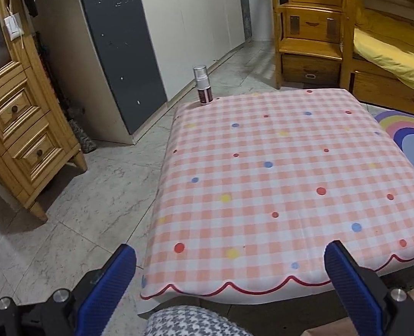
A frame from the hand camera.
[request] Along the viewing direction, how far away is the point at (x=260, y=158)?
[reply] I'd estimate 39cm.
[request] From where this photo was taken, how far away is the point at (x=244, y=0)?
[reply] Close to 212cm.
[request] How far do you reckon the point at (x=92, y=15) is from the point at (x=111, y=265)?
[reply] approx 112cm
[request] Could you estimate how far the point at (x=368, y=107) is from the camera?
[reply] It's about 117cm away.
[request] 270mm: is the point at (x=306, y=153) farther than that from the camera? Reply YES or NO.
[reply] YES
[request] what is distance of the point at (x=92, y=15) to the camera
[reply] Close to 80cm.
